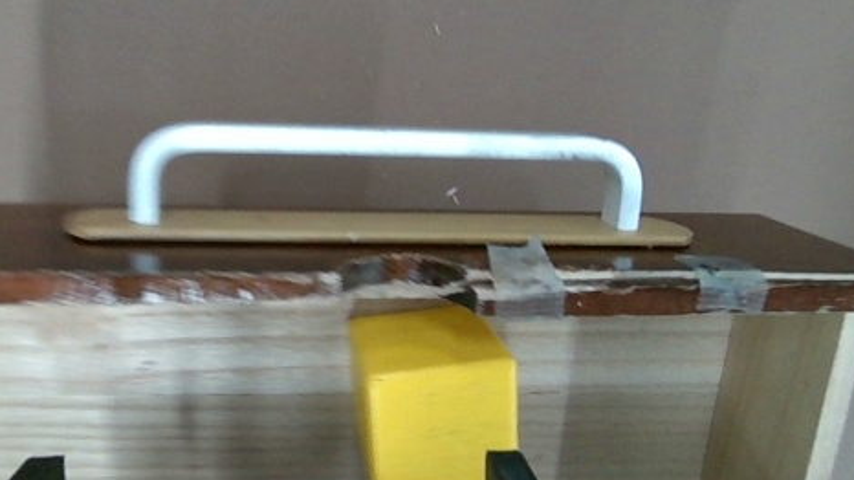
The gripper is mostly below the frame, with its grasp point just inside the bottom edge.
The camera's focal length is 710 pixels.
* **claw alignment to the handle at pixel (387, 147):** 1.2 inches to the right, 2.8 inches up
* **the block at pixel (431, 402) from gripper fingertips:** 2.5 inches
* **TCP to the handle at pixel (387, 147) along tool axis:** 2.6 inches
